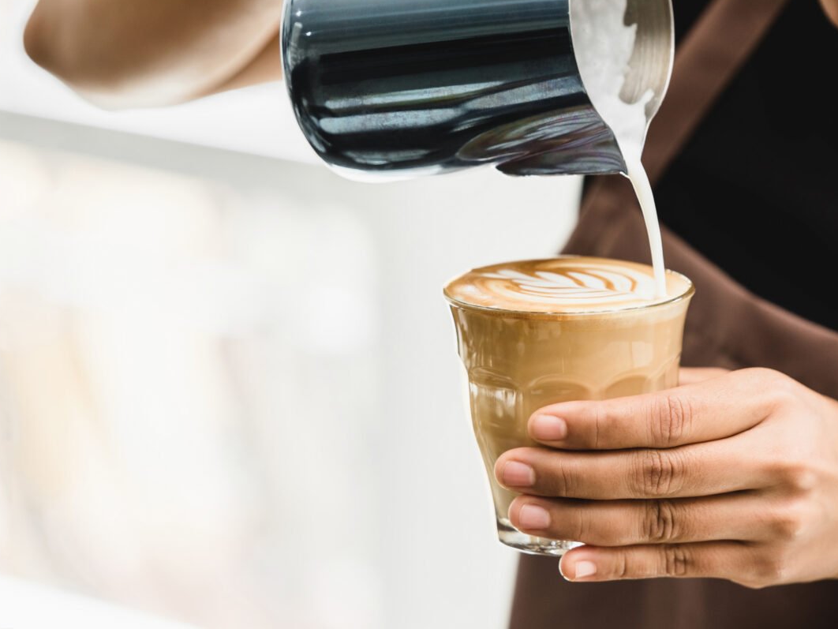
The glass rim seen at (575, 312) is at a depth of 52.9 cm.
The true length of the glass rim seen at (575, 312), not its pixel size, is 8.5 cm.
